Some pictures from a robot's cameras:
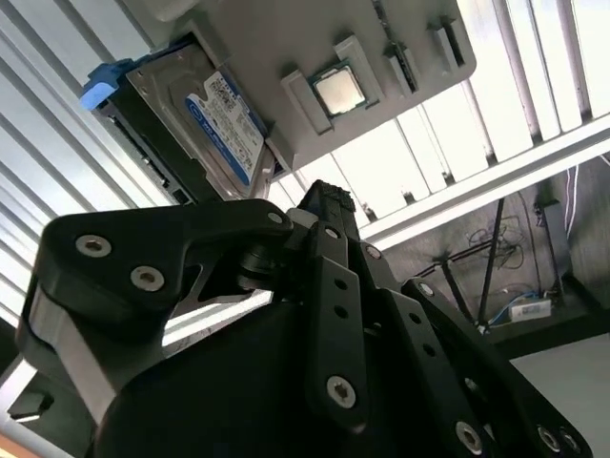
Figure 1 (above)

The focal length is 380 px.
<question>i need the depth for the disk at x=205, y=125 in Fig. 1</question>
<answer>I'd say 20.7 cm.</answer>
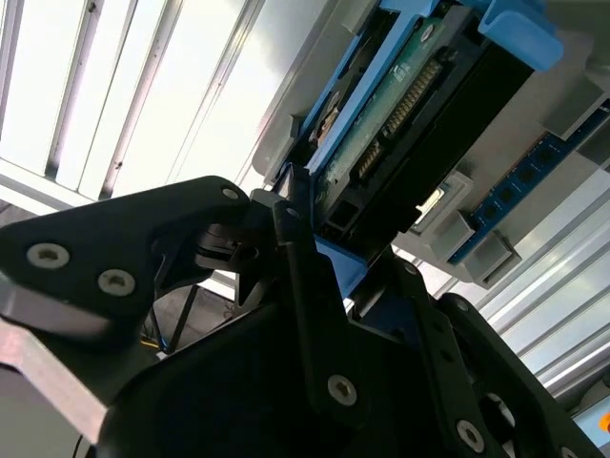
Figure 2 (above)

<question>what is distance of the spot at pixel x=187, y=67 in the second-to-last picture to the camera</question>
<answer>I'd estimate 22.0 cm.</answer>
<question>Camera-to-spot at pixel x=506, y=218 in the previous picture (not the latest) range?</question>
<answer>Maybe 131.9 cm.</answer>
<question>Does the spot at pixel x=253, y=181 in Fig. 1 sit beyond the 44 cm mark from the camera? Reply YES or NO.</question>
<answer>NO.</answer>
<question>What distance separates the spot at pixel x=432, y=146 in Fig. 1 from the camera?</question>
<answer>The spot at pixel x=432, y=146 in Fig. 1 sits about 33.5 cm away.</answer>
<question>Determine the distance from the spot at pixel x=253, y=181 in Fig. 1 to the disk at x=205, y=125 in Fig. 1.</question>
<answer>Roughly 4.4 cm.</answer>
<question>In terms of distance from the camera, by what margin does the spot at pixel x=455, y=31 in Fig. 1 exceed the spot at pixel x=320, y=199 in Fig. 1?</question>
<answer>Roughly 10.9 cm.</answer>
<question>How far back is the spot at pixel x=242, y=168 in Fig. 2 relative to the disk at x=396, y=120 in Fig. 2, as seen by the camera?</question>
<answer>by 16.1 cm</answer>
